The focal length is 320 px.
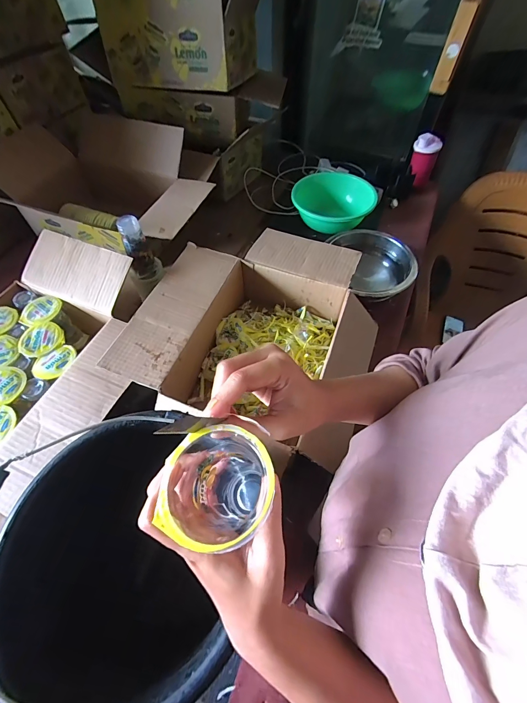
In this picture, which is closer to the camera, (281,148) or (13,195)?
(13,195)

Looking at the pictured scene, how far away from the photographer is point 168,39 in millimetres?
767

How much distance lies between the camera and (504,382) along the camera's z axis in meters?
0.224

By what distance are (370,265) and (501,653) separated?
0.819m

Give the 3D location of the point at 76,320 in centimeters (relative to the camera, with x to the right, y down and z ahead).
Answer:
(-40.4, -6.7, 68.7)

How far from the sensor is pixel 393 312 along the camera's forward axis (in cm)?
80.2

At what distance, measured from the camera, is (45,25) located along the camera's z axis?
80.3 cm

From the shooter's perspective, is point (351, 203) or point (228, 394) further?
point (351, 203)

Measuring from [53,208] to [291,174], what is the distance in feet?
2.463

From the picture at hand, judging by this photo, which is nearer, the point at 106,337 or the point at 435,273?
the point at 106,337

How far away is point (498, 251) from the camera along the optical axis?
1224 mm

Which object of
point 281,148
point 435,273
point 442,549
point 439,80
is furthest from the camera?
point 435,273

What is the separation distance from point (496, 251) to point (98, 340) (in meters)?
1.407

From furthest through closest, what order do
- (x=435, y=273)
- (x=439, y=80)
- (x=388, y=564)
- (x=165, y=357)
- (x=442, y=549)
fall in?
(x=435, y=273)
(x=439, y=80)
(x=165, y=357)
(x=388, y=564)
(x=442, y=549)

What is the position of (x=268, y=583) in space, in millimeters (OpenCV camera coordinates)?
(3, 144, 198)

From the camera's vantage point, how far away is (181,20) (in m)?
0.734

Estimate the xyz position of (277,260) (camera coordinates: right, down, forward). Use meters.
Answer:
(0.029, -0.193, 0.674)

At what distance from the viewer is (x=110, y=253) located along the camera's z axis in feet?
2.015

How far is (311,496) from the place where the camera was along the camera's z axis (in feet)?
1.802

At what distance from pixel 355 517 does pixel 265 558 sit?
0.129 metres

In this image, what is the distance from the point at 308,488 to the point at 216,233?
0.715 meters

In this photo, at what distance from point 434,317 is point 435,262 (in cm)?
22.4

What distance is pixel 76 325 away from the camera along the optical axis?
2.295ft
